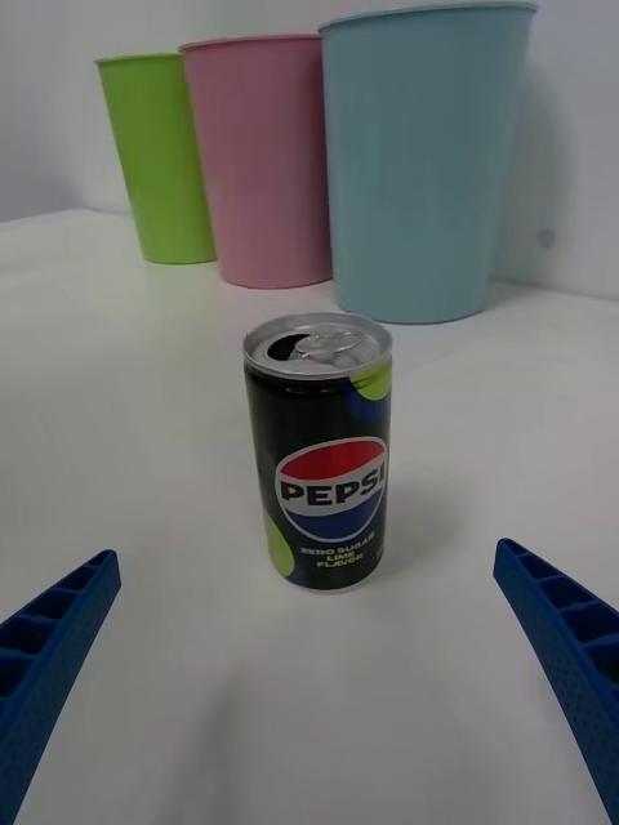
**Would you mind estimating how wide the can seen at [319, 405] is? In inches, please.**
about 1.9 in

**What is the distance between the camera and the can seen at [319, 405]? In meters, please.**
about 0.159 m

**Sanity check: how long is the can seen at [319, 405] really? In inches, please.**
about 4.3 in

